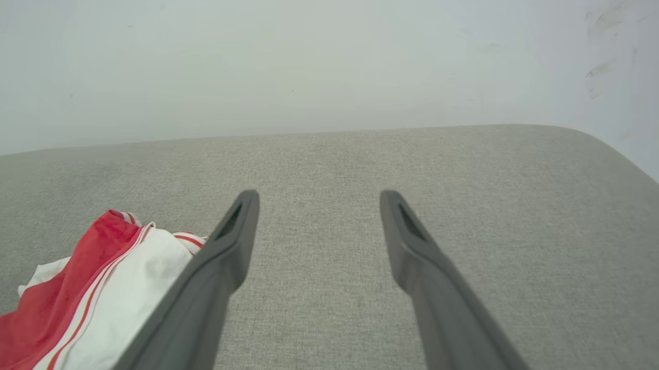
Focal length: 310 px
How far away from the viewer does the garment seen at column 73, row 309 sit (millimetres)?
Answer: 205 millimetres
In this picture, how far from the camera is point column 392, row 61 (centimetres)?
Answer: 55.3 centimetres
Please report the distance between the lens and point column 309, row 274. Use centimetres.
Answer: 25.3 centimetres
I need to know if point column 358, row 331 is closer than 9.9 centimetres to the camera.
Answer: No
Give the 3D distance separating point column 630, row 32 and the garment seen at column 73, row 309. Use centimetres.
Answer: 84.4 centimetres
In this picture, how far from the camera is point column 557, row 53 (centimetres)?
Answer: 53.9 centimetres
